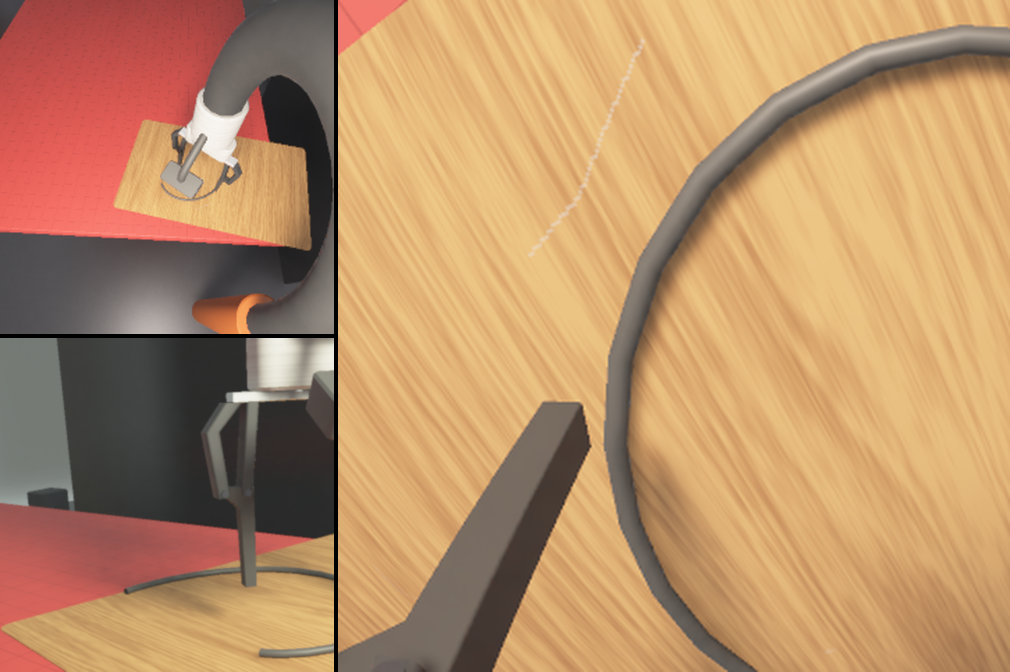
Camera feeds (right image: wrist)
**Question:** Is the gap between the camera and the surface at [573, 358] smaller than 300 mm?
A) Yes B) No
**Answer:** A)

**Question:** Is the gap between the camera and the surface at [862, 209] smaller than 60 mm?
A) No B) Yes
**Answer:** A)

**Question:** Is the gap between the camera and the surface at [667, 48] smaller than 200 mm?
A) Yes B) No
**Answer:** A)

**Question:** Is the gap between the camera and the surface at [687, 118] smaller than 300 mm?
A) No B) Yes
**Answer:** B)

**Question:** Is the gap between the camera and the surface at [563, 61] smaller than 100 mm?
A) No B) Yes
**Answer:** A)

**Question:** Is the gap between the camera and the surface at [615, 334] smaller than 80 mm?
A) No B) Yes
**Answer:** A)

